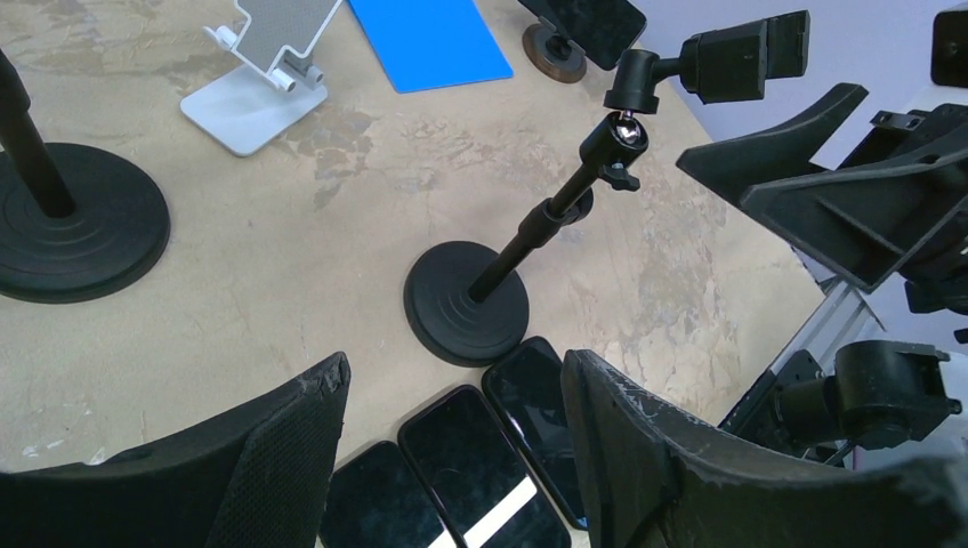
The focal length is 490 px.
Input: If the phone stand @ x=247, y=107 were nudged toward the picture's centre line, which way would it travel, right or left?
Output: right
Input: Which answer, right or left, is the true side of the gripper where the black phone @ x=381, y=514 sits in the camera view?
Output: left
